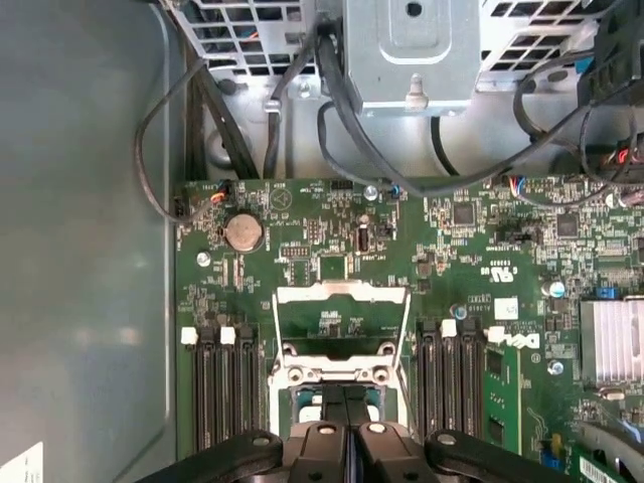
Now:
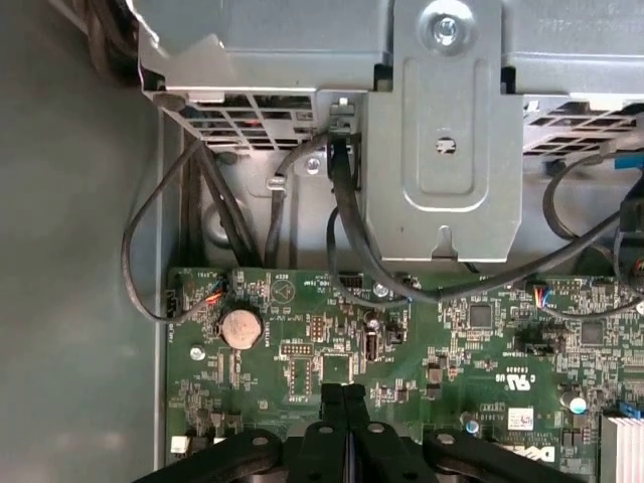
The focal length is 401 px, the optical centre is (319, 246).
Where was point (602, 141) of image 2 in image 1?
[560, 41]
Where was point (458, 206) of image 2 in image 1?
[426, 57]
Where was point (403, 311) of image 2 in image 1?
[391, 212]
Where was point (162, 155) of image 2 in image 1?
[168, 76]
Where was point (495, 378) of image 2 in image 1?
[480, 272]
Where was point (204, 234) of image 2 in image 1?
[207, 159]
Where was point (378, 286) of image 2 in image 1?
[368, 189]
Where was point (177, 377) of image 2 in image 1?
[185, 283]
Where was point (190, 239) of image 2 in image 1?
[194, 162]
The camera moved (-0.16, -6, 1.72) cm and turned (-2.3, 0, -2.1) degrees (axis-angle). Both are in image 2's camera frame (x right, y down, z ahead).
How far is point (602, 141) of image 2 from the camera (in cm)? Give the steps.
Same point in image 1: (560, 41)
Lens distortion: small
Without the rotation = (560, 41) rotated by (2.3, 0, 2.1) degrees = (573, 30)
Disparity in y = 30 - 141 = -111 px
Pixels from centre = 30 - 246 = -216 px
Depth = (focal length · move down - pixels from centre · move ahead) / disparity = (401 · (-6) - (-216) · 1.72) / (-111) = (-2406 - (-371.52)) / (-111) = -2034.48 / (-111) = 18.3 cm
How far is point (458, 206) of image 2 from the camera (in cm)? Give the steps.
Same point in image 1: (426, 57)
Lens distortion: small
Without the rotation = (426, 57) rotated by (2.3, 0, 2.1) degrees = (435, 41)
Disparity in y = 41 - 206 = -165 px
Pixels from centre = 41 - 246 = -205 px
Depth = (focal length · move down - pixels from centre · move ahead) / disparity = (401 · (-6) - (-205) · 1.72) / (-165) = (-2406 - (-352.6)) / (-165) = -2053.4 / (-165) = 12.4 cm
